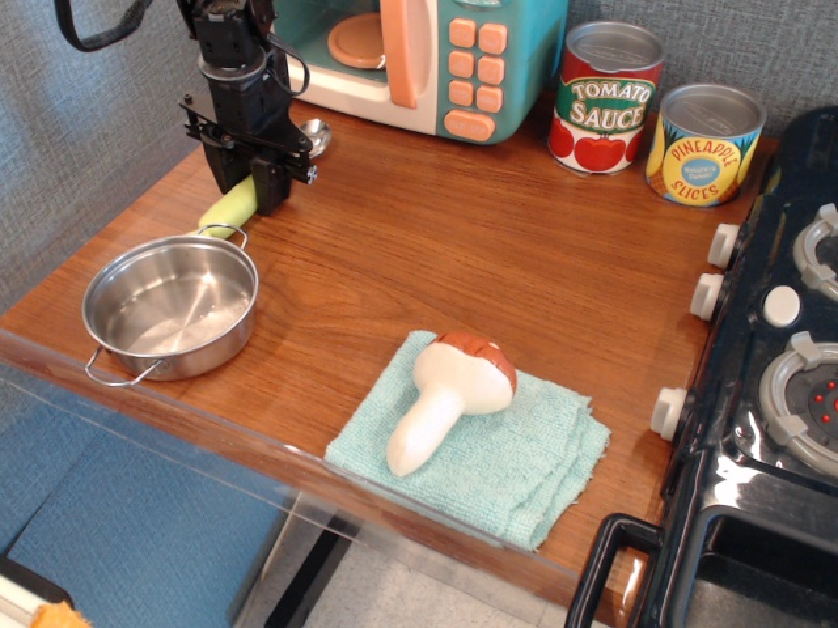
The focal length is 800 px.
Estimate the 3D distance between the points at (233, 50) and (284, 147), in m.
0.07
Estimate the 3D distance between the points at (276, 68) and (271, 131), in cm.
3.9
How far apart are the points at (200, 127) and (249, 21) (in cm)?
10.1
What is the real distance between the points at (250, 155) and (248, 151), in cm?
0.3
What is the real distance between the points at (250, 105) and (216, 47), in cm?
4.1
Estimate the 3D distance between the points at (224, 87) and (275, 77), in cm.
3.5
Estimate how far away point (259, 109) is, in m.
0.50
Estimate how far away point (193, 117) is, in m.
0.54
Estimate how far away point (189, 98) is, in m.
0.53
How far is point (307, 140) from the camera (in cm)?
50.2
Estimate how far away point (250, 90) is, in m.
0.49
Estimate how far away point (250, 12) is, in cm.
46.7
